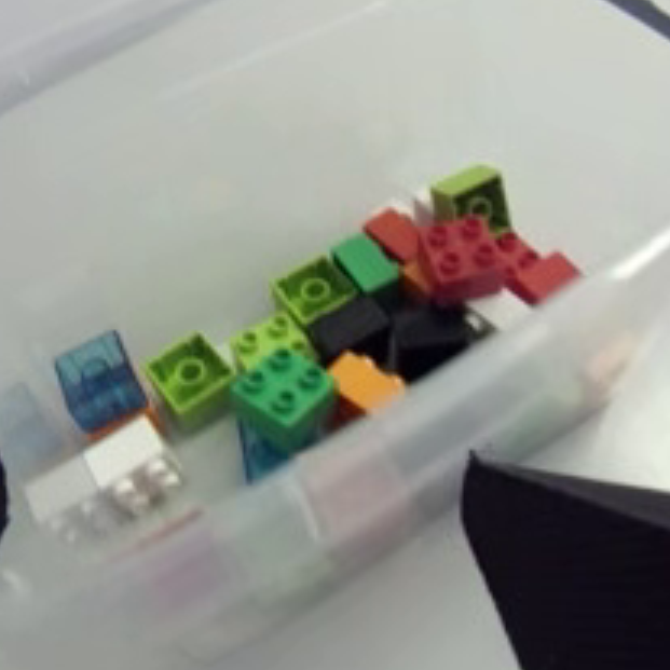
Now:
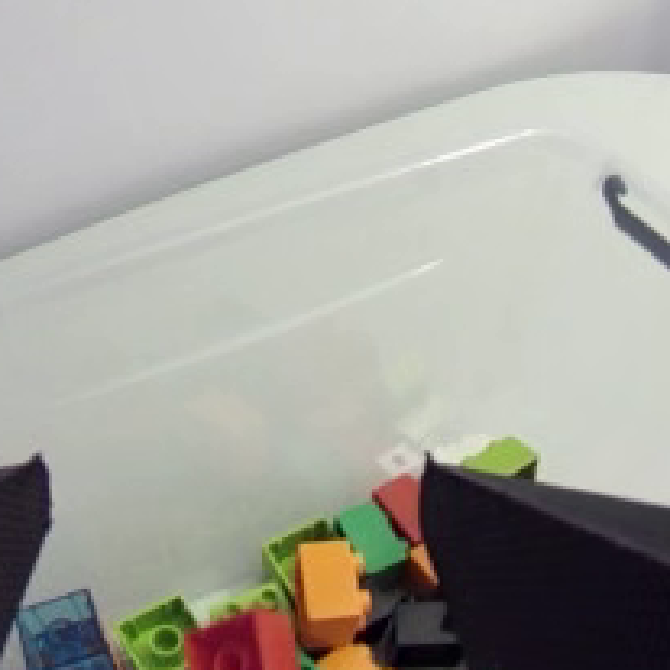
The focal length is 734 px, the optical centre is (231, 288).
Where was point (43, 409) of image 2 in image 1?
[57, 146]
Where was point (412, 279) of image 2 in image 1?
[360, 19]
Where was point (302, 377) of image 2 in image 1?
[276, 109]
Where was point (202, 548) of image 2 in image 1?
[214, 287]
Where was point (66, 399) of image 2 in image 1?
[75, 136]
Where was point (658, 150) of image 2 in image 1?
out of view
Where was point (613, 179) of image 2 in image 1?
out of view
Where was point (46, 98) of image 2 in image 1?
out of view
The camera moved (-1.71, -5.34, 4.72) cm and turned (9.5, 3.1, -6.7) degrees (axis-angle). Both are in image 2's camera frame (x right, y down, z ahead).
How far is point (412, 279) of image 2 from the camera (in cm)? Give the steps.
In image 1: (360, 19)
Lens distortion: too large to triangulate
Estimated depth ~ 25.6 cm
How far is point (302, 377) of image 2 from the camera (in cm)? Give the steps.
In image 1: (276, 109)
Lens distortion: small
Corrected for the turn = (276, 109) rotated by (-9.5, -3.1, 6.7) degrees = (249, 238)
Parallax in y = 238 - 377 = -139 px
Pixels from centre = 238 - 288 = -50 px
Depth = (focal length * move down - pixels from centre * move ahead) / parallax = (734 * (-5.34) - (-50) * 4.72) / (-139) = (-3919.56 - (-236)) / (-139) = -3683.56 / (-139) = 26.5 cm
